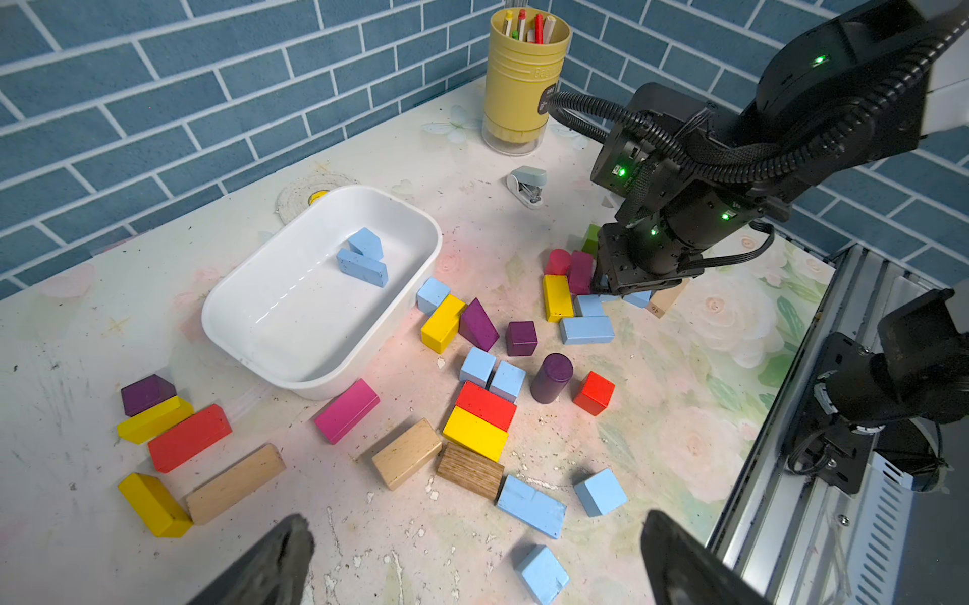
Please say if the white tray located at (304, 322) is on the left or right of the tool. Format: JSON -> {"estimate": "left"}
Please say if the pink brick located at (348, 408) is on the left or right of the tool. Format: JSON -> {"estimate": "left"}
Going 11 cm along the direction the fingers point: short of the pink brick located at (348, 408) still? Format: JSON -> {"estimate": true}
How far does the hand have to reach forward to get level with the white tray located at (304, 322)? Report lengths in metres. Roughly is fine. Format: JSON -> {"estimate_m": 0.29}
